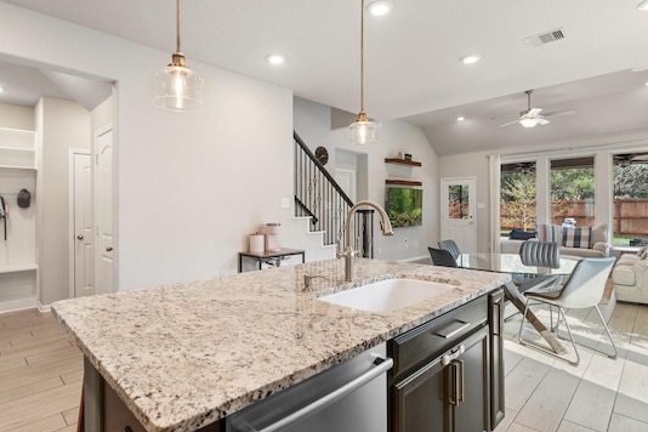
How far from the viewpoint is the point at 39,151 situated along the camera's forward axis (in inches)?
178

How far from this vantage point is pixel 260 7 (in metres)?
2.61

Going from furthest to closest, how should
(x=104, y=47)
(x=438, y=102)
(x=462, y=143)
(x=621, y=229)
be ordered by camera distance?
(x=462, y=143) → (x=621, y=229) → (x=438, y=102) → (x=104, y=47)

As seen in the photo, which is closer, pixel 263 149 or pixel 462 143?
pixel 263 149

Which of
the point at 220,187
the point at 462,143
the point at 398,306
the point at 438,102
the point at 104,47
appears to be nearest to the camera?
the point at 398,306

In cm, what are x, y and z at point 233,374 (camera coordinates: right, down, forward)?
(-20, 35, 81)

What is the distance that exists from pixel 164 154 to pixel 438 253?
2.79 meters

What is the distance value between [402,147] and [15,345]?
7.06 meters

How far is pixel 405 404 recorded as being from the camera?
124cm

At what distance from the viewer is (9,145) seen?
4.53m

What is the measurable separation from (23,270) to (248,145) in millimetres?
3327

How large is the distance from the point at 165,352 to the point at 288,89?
12.8 feet

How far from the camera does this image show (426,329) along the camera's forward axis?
52.2 inches

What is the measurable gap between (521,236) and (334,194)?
4.95 metres

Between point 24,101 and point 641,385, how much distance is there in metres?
6.86

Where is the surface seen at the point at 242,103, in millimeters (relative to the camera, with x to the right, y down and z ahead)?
(-884, -1207, 3883)

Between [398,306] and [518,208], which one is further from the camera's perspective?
[518,208]

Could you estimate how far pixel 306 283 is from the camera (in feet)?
5.34

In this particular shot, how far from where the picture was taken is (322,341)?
1011 mm

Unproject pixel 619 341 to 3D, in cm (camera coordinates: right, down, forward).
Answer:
(272, 116, 350)

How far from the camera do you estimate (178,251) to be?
3.39 m

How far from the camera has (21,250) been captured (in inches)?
185

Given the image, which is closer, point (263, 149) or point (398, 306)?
point (398, 306)
